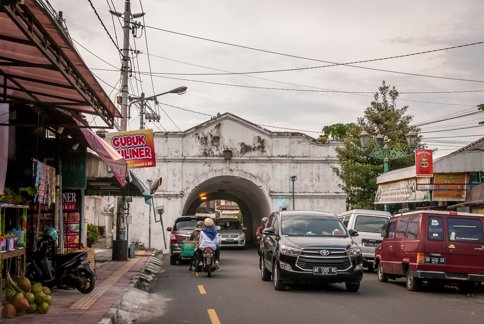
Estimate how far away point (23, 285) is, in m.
7.63
